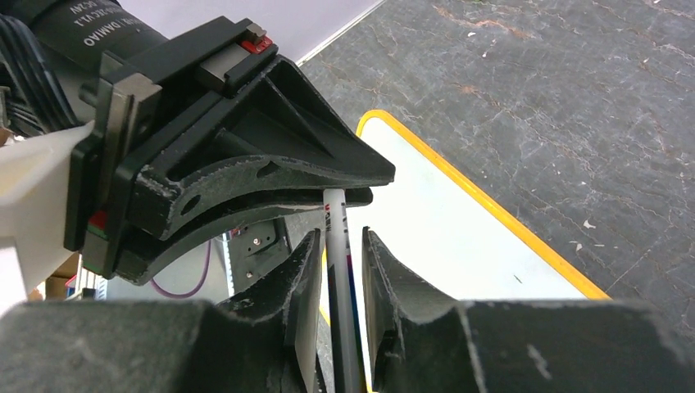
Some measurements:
Guess how far point 18,246 is from the lens. Use metres. Digits only. Answer: 0.08
Guess how far point 263,194 is from the lens. Use metres. Digits only. Answer: 0.15
Guess how far point 514,18 is from the lens. Use metres. Digits only. Answer: 0.49
